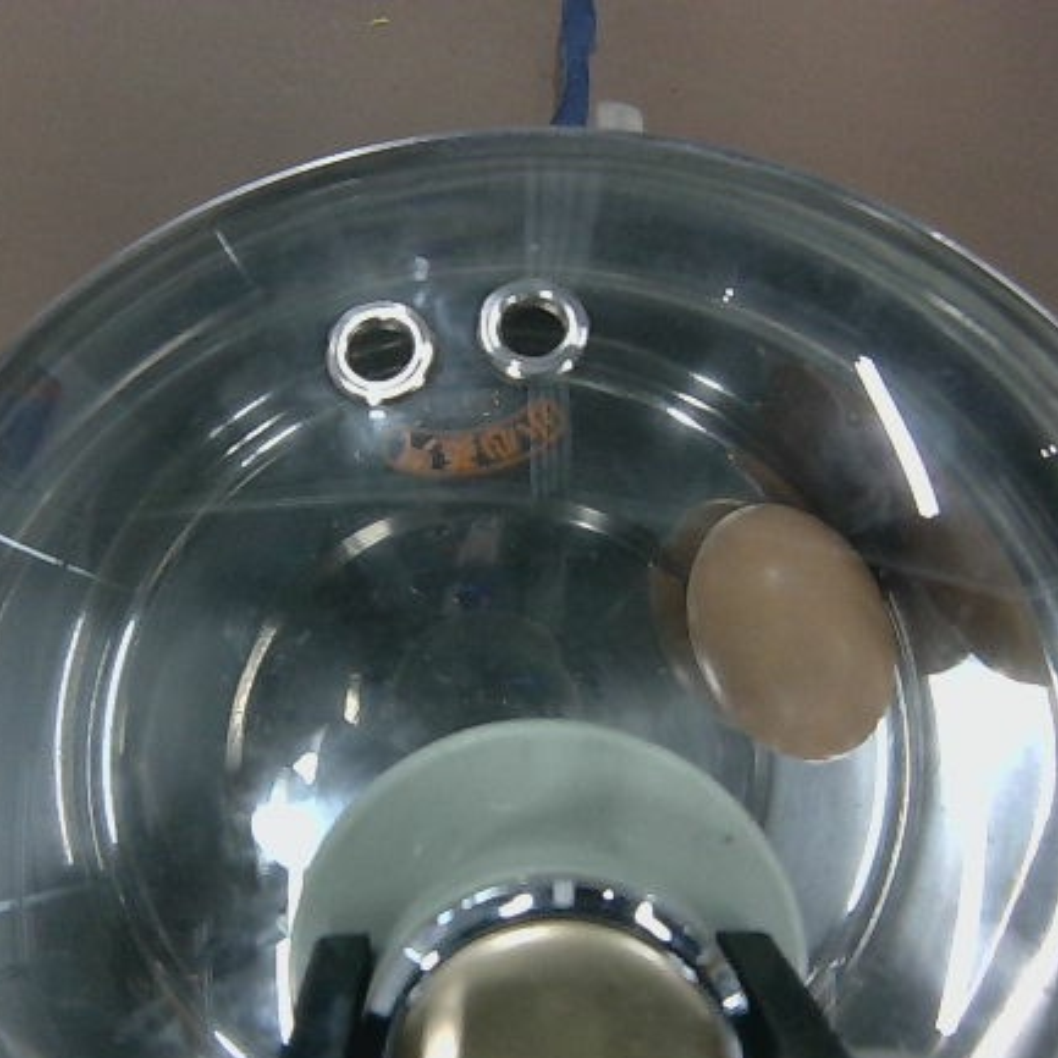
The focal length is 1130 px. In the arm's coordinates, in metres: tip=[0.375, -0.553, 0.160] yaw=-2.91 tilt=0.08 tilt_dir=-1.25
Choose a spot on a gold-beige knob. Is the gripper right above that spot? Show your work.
Gold-beige knob: pixel (563, 1049)
Spot straight below the gripper: (543, 1003)
Error right in the picture ≈ 0.000 m
Error up in the picture ≈ 0.006 m (measured in the arm's xy plane; from this camera angle, the point appears below the landing spot)
Picture right, in the arm's axes = (cos(yaw), sin(yaw)) = (cos(-2.91), sin(-2.91)) = (-0.973, -0.230)
Picture up, in the arm's axes = (-sin(yaw), cos(yaw)) = (0.230, -0.973)
Move = error right * picture right + error up * picture up = 0.000 * (-0.973, -0.230) + 0.006 * (0.230, -0.973) = (0.001, -0.006) m
New position = tip + move = (0.375, -0.553) + (0.001, -0.006) = (0.376, -0.559) m
Distance to move = sqrt(0.001^2 + (-0.006)^2) = 0.006 m
Lined up (within 0.02 m)? 0.006 < 0.02, so yes
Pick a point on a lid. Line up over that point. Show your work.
Lid: pixel (651, 441)
Spot straight below the gripper: (543, 1003)
Error right in the picture ≈ 0.032 m
Error up in the picture ≈ 0.090 m
Picture right, in the arm's axes = (cos(yaw), sin(yaw)) = (cos(-2.91), sin(-2.91)) = (-0.973, -0.230)
Picture up, in the arm's axes = (-sin(yaw), cos(yaw)) = (0.230, -0.973)
Move = error right * picture right + error up * picture up = 0.032 * (-0.973, -0.230) + 0.090 * (0.230, -0.973) = (-0.010, -0.095) m
New position = tip + move = (0.375, -0.553) + (-0.010, -0.095) = (0.365, -0.648) m
Distance to move = sqrt((-0.010)^2 + (-0.095)^2) = 0.096 m
Already lined up (within 0.02 m)? 0.096 >= 0.02, so no
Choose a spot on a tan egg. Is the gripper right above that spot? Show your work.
Tan egg: pixel (785, 612)
Spot straight below the gripper: (543, 1003)
Error right in the picture ≈ 0.058 m
Error up in the picture ≈ 0.051 m
Picture right, in the arm's axes = (cos(yaw), sin(yaw)) = (cos(-2.91), sin(-2.91)) = (-0.973, -0.230)
Picture up, in the arm's axes = (-sin(yaw), cos(yaw)) = (0.230, -0.973)
Move = error right * picture right + error up * picture up = 0.058 * (-0.973, -0.230) + 0.051 * (0.230, -0.973) = (-0.045, -0.063) m
New position = tip + move = (0.375, -0.553) + (-0.045, -0.063) = (0.330, -0.616) m
Distance to move = sqrt((-0.045)^2 + (-0.063)^2) = 0.077 m
Lined up (within 0.02 m)? 0.077 >= 0.02, so no
